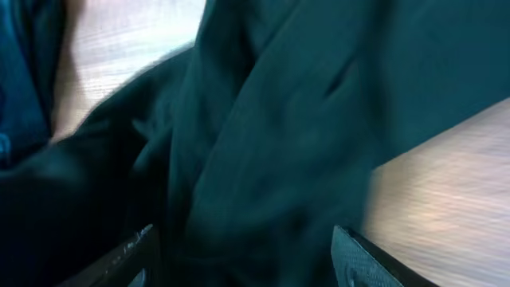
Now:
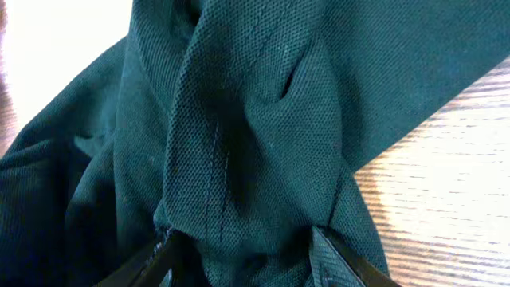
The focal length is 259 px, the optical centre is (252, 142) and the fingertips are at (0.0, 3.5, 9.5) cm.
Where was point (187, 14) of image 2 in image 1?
[239, 42]
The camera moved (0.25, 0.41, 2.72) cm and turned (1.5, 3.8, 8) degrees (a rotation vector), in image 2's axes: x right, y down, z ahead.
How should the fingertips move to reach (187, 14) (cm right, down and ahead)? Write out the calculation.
In image 1: (239, 42)
Lens distortion: small
With the camera's turn undone = (239, 42) rotated by (-1.5, -3.8, -8) degrees = (209, 53)
Disparity in y = 53 − 14 = 39 px
Pixels from centre = 53 − 142 = -89 px
Depth = (focal length × move down − pixels from centre × move ahead) / disparity = (259 × 0.41 − (-89) × 2.72) / 39 = (106.19 − (-242.08)) / 39 = 348.27 / 39 = 8.9 cm
Right of the camera = (x − centre x) × depth / focal length = (187 − 252) × 8.9 / 259 = -2.2 cm
Down from the camera = (y − centre y) × depth / focal length = (14 − 142) × 8.9 / 259 = -4.4 cm
From the fingertips = (right, down, depth) − fingertips = (-2.2, -4.4, 8.9) − (0.0, 3.5, 9.5) = (-2.2, -7.9, -0.6) cm
Would closing now pinch that exact spot? no
